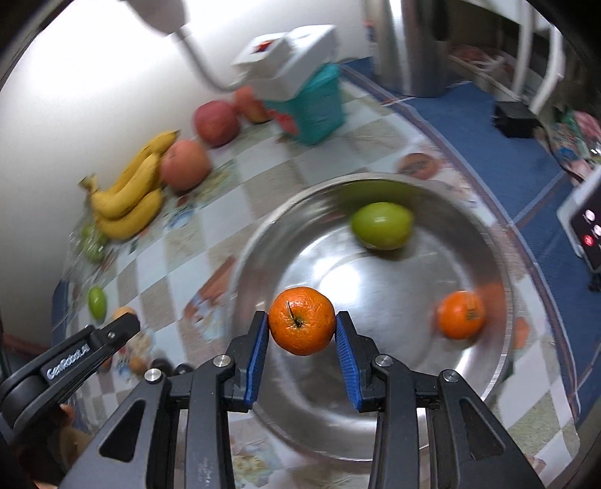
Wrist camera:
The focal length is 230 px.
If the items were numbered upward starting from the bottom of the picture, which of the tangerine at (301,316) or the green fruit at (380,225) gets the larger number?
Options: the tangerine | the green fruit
the green fruit
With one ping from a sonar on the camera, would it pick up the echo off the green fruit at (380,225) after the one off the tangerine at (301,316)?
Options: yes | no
yes
